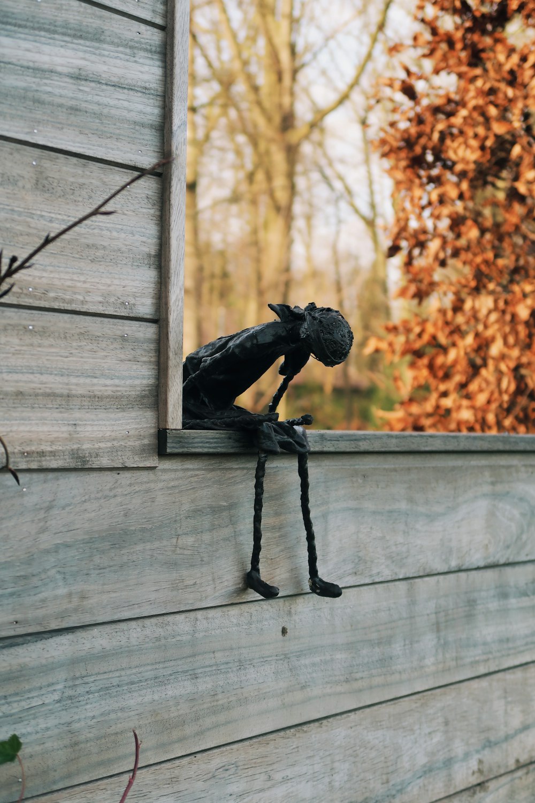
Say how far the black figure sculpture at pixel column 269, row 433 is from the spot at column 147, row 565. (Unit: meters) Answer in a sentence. Between the black figure sculpture at pixel column 269, row 433 and the spot at column 147, row 565, the distance is 0.23 m.
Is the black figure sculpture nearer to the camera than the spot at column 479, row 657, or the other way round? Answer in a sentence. Of the spot at column 479, row 657 and the black figure sculpture, the lower depth value goes to the black figure sculpture.
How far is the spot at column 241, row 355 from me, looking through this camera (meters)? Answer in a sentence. The image puts the spot at column 241, row 355 at a depth of 1.54 m.
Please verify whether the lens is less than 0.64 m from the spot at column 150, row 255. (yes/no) no
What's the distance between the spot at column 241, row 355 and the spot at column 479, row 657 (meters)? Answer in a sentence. The actual distance between the spot at column 241, row 355 and the spot at column 479, row 657 is close to 0.71 m.
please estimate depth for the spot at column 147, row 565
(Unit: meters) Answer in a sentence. From the lens, the spot at column 147, row 565 is about 1.43 m away.
